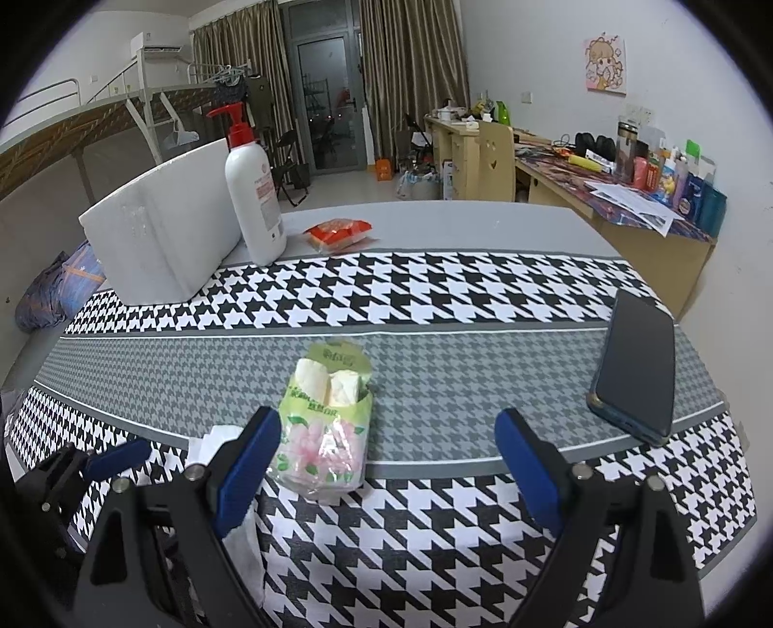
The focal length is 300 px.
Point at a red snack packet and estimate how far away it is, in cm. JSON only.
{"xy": [338, 231], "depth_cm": 31.8}
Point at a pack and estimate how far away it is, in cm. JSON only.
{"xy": [324, 425], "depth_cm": 14.8}
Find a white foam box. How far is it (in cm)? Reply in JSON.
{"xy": [164, 231], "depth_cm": 23.6}
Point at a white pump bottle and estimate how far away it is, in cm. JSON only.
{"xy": [254, 192], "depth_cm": 27.0}
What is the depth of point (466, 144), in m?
1.381
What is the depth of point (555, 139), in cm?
126.0
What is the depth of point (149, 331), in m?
0.263
